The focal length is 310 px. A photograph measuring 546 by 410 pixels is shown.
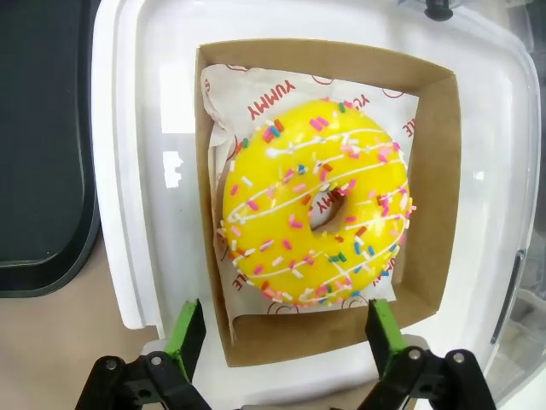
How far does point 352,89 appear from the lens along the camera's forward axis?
0.15 m

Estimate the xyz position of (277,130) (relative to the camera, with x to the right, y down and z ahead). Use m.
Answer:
(0.002, -0.032, 0.117)

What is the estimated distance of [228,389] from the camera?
0.17 metres

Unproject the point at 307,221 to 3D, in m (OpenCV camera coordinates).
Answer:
(0.014, 0.004, 0.123)

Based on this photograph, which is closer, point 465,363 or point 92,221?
point 465,363

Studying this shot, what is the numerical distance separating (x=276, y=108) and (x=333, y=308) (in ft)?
0.37

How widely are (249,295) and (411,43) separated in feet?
0.58

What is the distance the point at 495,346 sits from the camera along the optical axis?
0.729 ft

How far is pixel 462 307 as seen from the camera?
0.22m

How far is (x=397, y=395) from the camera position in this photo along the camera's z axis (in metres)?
0.08

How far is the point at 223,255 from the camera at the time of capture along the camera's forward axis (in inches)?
5.82

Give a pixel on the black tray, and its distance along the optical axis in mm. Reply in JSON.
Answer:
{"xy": [42, 127], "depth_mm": 120}

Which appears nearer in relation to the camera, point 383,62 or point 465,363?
point 465,363

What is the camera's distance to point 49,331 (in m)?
0.14

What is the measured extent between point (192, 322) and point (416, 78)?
0.17 m

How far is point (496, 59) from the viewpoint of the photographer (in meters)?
0.17

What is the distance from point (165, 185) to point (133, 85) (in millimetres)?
46

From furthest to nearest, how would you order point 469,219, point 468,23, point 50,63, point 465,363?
point 469,219 → point 468,23 → point 50,63 → point 465,363
